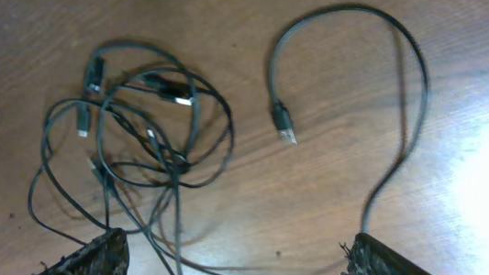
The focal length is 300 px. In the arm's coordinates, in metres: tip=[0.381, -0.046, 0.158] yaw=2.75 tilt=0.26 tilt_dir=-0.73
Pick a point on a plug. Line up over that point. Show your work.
Plug: at (280, 115)
Where the gripper would land: (292, 114)
Offset right in the picture ≈ -0.009 m
Offset up in the picture ≈ 0.000 m
Picture right, in the arm's axes = (cos(yaw), sin(yaw)) = (cos(2.75), sin(2.75)) = (-0.924, 0.382)
Picture up, in the arm's axes = (-sin(yaw), cos(yaw)) = (-0.382, -0.924)
Move = offset right · picture right + offset up · picture up = -0.009 · (-0.924, 0.382) + 0.000 · (-0.382, -0.924) = (0.008, -0.003) m
Goal = tip + move = (0.381, -0.046) + (0.008, -0.003) = (0.389, -0.049) m
Distance to move = √(0.008² + (-0.003)²) = 0.009 m
Lined up already (within 0.02 m)? 0.009 < 0.02, so yes
